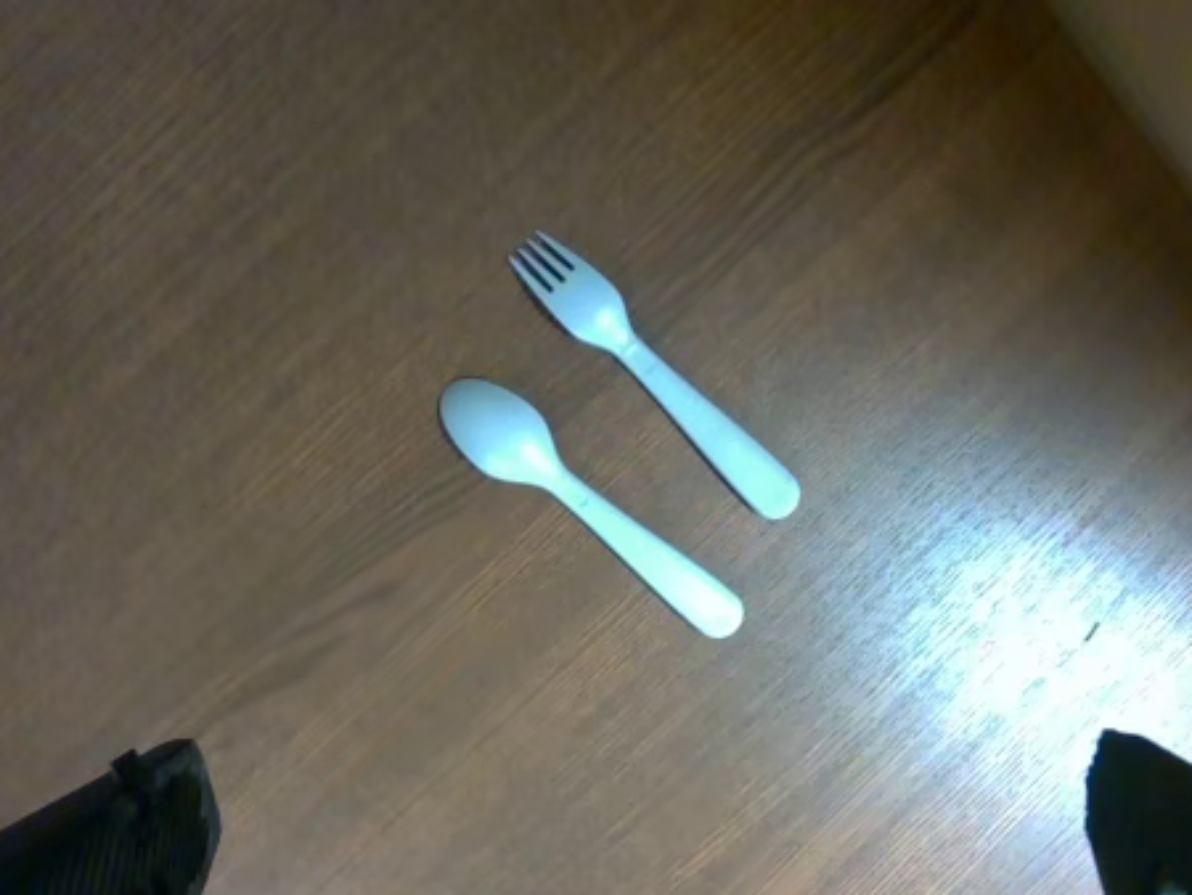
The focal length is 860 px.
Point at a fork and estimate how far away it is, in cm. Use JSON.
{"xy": [562, 279], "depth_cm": 35.2}
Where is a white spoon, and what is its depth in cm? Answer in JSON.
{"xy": [496, 427], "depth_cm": 35.3}
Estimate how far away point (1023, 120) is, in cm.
37.5
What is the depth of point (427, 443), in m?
0.359
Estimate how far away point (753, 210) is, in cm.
36.5
